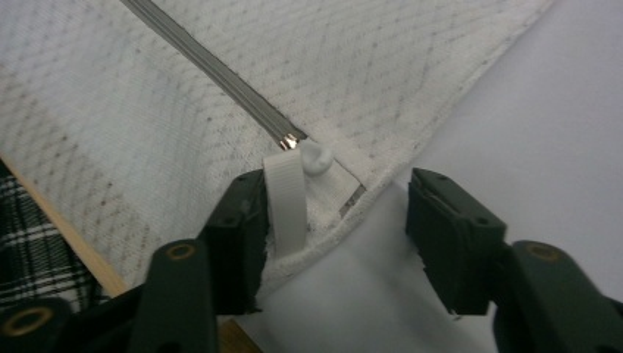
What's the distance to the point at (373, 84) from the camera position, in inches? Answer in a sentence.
That's 5.3 in.
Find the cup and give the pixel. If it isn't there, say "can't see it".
can't see it
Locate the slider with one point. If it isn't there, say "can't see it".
(316, 158)
